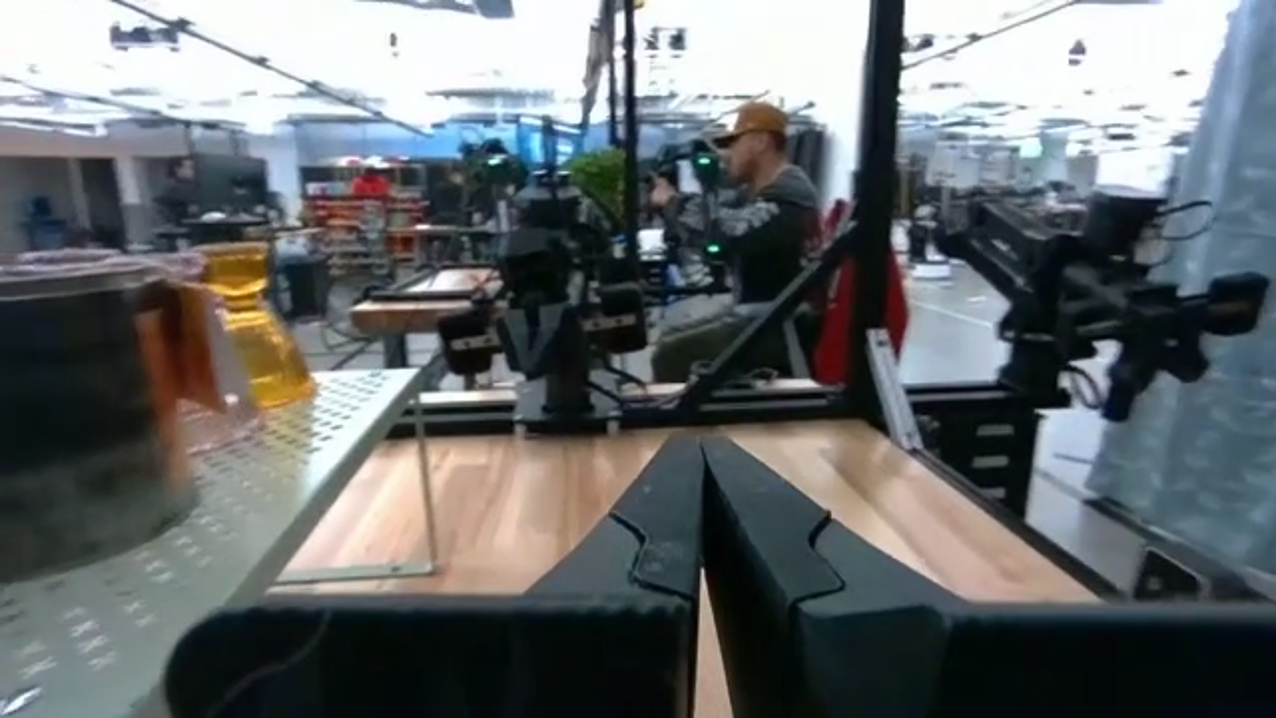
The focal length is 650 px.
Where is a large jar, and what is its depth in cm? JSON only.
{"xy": [94, 469], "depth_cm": 20.5}
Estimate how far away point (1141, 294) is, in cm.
68.4
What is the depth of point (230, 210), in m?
3.986
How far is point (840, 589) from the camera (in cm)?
5.9
